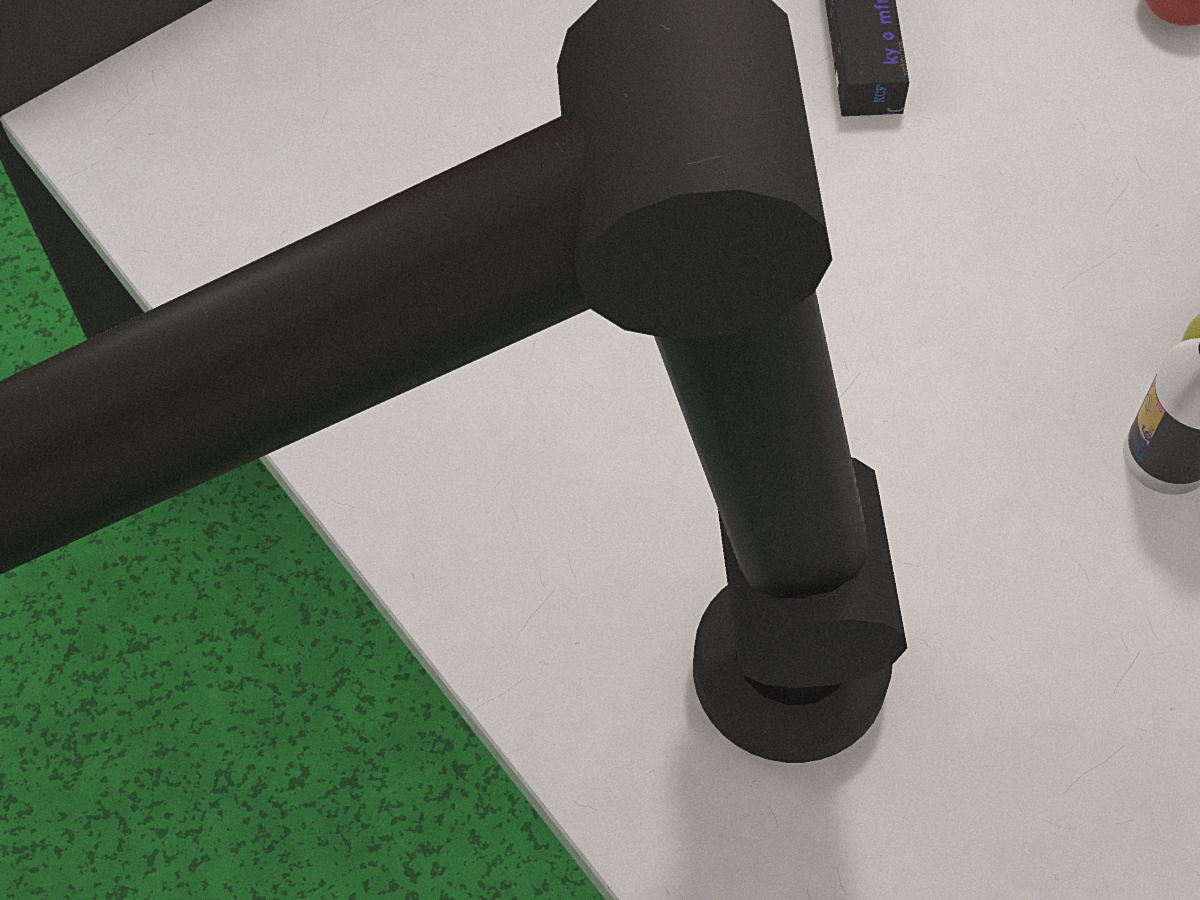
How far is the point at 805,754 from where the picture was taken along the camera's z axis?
43.25 inches

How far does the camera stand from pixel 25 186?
4.752ft

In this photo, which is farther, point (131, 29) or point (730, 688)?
point (131, 29)

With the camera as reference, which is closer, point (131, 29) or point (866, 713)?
point (866, 713)

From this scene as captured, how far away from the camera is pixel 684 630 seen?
1161 millimetres

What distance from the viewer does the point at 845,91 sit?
4.398ft

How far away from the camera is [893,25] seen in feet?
4.469

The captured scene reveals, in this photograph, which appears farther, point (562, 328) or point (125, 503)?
point (562, 328)

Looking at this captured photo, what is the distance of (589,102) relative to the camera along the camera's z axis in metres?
0.663

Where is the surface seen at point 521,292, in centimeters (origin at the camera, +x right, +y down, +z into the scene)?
(-2.9, -5.9, 66.9)

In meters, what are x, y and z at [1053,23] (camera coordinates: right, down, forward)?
(0.355, -0.334, 1.409)

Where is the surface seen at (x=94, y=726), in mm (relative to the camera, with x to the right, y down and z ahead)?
(-498, 273, 1773)

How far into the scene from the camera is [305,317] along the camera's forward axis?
676 millimetres

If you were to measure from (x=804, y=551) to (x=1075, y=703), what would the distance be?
0.315 m

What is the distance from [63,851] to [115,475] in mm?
1126

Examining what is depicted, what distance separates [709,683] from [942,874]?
180mm

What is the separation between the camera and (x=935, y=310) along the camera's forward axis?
4.196 feet

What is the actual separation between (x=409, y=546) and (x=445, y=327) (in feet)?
1.754

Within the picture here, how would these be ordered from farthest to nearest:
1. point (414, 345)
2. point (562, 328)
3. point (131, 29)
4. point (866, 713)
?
point (131, 29), point (562, 328), point (866, 713), point (414, 345)

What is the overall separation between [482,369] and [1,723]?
2.606 feet

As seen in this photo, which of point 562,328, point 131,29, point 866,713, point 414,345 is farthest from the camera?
point 131,29

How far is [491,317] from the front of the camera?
67.5 cm

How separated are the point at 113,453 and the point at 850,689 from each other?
55.1 cm
